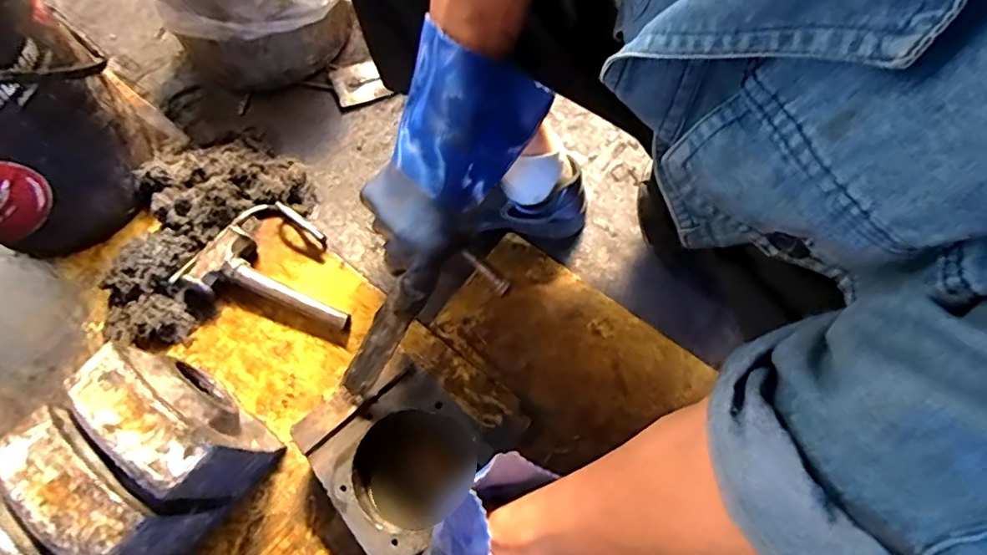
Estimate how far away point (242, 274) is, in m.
0.684
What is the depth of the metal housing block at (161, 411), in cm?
56.4
